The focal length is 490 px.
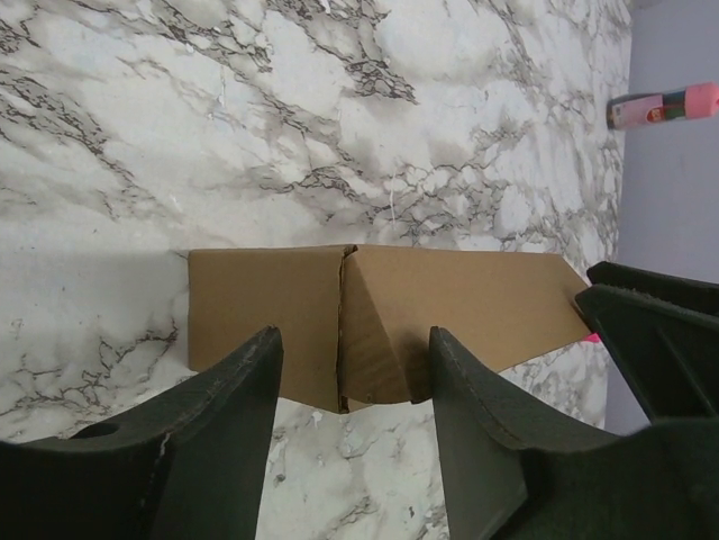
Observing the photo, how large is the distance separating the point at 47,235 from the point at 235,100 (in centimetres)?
9.8

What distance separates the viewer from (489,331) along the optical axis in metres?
0.184

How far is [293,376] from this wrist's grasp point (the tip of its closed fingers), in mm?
33

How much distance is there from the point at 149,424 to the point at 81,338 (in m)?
0.122

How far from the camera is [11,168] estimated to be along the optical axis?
0.161 m

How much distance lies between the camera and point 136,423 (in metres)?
0.078

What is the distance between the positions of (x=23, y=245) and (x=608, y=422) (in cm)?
80.0

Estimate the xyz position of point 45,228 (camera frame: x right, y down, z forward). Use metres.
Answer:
(-0.107, -0.014, 0.168)

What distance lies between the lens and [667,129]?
73.0 cm

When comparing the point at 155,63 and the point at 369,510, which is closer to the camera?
the point at 155,63

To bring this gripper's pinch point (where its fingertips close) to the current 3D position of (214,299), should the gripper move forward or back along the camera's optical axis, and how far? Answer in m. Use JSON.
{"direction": "forward", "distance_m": 0.049}

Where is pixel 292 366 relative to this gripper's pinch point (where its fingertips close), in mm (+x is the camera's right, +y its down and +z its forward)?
(-21, 13, 20)

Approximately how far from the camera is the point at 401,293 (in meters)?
0.159

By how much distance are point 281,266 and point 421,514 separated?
0.876 feet

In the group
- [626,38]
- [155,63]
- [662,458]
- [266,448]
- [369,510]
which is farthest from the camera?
[626,38]

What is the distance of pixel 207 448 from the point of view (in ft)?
0.269

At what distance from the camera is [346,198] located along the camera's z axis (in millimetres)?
279

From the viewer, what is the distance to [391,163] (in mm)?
308

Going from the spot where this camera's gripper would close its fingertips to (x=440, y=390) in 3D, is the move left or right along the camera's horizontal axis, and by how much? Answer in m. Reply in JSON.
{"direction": "right", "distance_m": 0.021}

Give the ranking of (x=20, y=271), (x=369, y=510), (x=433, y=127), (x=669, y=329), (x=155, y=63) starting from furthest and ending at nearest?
(x=433, y=127) → (x=369, y=510) → (x=669, y=329) → (x=155, y=63) → (x=20, y=271)

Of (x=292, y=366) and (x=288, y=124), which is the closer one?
(x=292, y=366)

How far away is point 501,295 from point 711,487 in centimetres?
17.6

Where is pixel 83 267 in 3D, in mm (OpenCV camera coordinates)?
(-99, -1, 178)

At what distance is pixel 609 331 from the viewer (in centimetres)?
23.0

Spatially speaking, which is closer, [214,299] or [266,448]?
[266,448]

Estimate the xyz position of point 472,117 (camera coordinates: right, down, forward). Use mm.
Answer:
(90, -121, 384)

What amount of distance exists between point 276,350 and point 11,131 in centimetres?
11.4
